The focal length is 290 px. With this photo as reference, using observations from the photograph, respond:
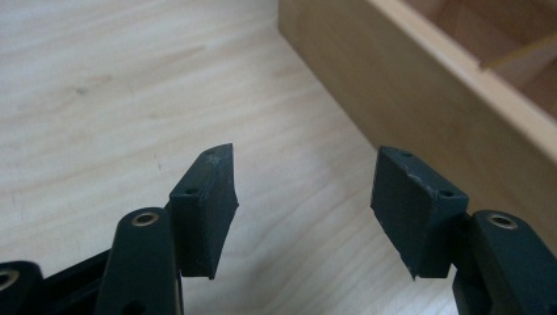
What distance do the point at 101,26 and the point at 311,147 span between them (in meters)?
0.206

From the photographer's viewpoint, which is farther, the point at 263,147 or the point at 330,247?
the point at 263,147

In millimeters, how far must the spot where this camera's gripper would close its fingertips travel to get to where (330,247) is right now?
53

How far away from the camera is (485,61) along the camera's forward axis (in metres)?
0.170

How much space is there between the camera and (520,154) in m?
0.097

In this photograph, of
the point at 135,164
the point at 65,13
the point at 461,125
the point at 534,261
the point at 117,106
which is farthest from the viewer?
the point at 65,13

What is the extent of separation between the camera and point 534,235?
6.1cm

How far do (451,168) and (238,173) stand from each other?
0.357 ft

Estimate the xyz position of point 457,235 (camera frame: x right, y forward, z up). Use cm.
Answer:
(4.6, 7.3, -2.0)

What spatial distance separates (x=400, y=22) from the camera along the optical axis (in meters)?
0.123

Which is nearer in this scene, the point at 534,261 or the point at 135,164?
the point at 534,261

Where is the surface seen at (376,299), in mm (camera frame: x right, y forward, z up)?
(46, 134, -67)

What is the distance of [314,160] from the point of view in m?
0.172

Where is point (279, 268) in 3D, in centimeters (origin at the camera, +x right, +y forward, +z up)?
(0.0, 14.1, -5.5)

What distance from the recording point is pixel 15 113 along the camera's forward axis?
0.188m

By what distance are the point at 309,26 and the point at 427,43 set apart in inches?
3.71

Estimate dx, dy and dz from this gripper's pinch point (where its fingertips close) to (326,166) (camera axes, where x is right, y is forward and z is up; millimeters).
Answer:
(19, 57, 3)

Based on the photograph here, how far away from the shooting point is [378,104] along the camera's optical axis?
0.514 feet

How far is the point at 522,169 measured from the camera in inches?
3.91

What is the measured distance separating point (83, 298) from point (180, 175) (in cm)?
10.9

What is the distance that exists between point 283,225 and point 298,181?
27 millimetres

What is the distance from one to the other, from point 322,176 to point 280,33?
133 mm

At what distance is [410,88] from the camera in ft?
0.431

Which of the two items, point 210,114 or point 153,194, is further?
point 210,114

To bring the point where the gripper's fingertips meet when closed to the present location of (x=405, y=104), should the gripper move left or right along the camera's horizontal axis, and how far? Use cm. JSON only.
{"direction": "right", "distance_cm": 5.2}

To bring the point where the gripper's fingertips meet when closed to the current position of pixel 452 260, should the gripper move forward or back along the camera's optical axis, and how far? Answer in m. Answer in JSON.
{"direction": "back", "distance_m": 0.038}

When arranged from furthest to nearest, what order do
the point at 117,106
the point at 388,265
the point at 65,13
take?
the point at 65,13 → the point at 117,106 → the point at 388,265
